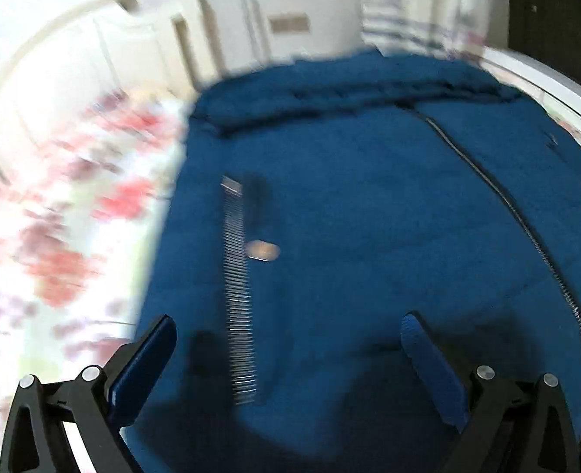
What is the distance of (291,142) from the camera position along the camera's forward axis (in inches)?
10.33

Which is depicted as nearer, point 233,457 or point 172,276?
point 233,457

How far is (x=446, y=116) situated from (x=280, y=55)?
104.8 cm

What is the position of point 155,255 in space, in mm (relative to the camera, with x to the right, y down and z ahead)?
(-108, 15, 196)

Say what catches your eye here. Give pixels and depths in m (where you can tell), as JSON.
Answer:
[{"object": "floral bedsheet", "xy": [61, 250], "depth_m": 0.209}, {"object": "large dark blue padded jacket", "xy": [374, 224], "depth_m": 0.176}, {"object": "pocket zip", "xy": [237, 284], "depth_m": 0.167}, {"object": "white headboard", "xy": [69, 58]}, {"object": "metal snap", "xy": [263, 251], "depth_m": 0.181}]

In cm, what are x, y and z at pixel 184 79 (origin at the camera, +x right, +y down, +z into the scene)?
(-46.8, -69.8, 97.3)

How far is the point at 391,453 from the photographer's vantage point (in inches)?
3.31

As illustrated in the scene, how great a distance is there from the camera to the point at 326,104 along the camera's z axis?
0.930 ft

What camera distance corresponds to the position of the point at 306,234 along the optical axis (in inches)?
7.16

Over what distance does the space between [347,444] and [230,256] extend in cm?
13.9

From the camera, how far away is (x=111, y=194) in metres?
0.28

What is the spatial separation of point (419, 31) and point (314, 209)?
0.85 m

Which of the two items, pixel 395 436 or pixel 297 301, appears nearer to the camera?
pixel 395 436

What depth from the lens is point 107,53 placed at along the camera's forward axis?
75.8 centimetres

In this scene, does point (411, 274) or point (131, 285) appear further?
point (131, 285)

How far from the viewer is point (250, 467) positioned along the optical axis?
8.8 centimetres

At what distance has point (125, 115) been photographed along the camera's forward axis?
424mm

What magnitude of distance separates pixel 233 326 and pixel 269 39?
4.074 ft
